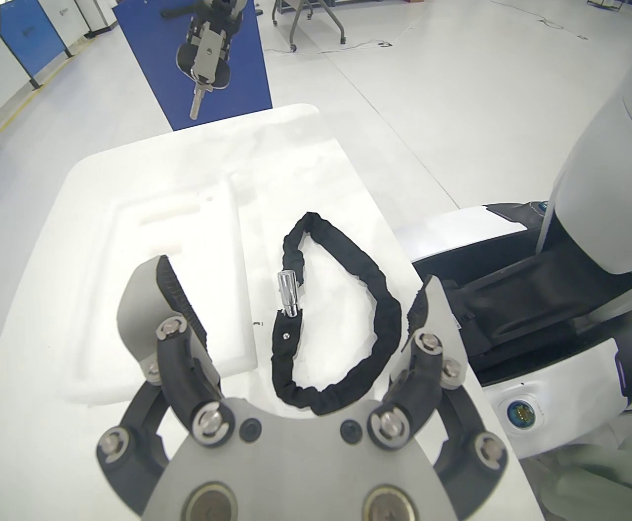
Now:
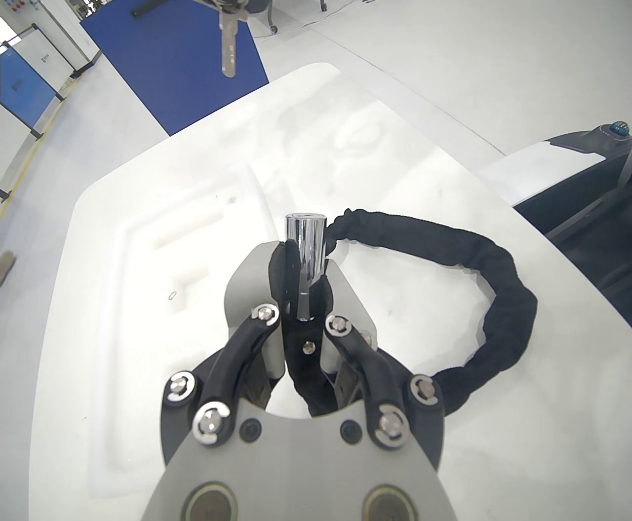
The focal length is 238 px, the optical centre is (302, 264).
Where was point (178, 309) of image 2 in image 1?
hidden
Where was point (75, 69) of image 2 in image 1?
[91, 29]
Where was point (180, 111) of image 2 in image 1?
[186, 107]
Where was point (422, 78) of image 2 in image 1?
[410, 128]
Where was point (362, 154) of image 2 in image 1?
[317, 188]
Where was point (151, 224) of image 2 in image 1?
[141, 204]
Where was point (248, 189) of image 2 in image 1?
[224, 195]
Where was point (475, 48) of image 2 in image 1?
[461, 112]
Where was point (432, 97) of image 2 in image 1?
[414, 147]
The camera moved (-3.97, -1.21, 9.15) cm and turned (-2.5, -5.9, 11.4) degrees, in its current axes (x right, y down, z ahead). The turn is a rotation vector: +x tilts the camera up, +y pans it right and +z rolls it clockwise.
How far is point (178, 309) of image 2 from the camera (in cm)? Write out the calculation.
Same point in image 1: hidden, so can't triangulate
Depth ≈ 23.8 cm
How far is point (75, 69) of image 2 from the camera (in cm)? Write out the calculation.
Same point in image 1: (91, 29)
Lens distortion: too large to triangulate
Depth ≈ 415.9 cm
